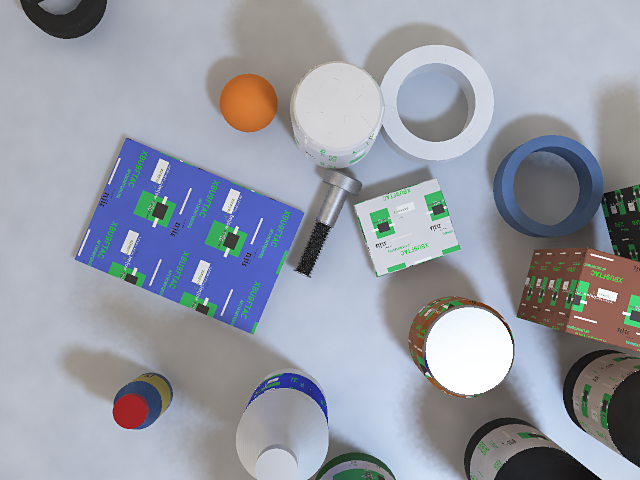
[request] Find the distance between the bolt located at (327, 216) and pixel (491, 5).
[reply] 272 mm
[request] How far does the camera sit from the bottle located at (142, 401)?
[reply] 893 mm
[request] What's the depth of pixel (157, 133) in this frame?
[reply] 1014 mm
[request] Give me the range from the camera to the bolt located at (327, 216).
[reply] 984 mm
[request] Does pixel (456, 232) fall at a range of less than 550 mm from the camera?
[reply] no
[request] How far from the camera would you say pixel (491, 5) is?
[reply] 1016 mm
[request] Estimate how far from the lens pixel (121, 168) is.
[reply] 1004 mm
